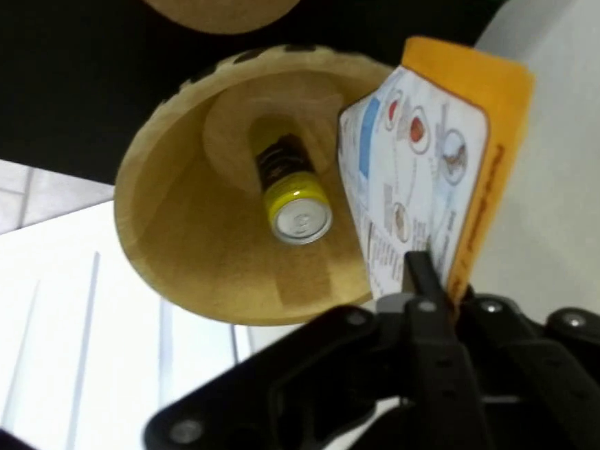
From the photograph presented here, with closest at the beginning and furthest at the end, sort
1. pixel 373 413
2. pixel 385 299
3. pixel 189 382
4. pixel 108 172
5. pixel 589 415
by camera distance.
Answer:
pixel 589 415 < pixel 373 413 < pixel 385 299 < pixel 108 172 < pixel 189 382

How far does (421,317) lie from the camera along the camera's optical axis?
0.120 metres

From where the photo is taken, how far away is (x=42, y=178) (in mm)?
1371

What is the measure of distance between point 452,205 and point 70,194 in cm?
143.2

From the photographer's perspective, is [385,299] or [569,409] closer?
[569,409]

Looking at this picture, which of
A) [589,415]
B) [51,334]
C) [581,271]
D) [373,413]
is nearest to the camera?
[589,415]

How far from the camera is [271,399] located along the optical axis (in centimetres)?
9.3

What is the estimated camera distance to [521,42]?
0.515 meters

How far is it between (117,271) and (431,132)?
1.148 metres

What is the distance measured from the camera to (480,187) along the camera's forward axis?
0.124 metres

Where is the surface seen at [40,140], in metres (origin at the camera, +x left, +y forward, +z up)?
(0.256, 0.523, 0.084)

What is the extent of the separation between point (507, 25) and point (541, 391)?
53.9cm

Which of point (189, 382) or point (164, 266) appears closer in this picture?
point (164, 266)

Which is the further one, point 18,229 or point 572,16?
point 18,229

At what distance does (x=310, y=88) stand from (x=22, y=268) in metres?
1.115

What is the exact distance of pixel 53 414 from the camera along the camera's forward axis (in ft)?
3.249

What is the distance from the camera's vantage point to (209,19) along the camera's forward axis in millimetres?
469

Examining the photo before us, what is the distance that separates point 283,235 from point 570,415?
1.249 ft

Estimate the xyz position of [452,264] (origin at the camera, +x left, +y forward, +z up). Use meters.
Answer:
(-0.043, 0.139, -0.011)

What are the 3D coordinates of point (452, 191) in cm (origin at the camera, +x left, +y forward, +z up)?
(-4.3, 14.0, 1.0)

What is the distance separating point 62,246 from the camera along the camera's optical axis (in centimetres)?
132.0

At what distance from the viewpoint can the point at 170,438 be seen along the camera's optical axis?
84mm

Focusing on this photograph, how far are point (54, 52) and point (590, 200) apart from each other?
497 mm
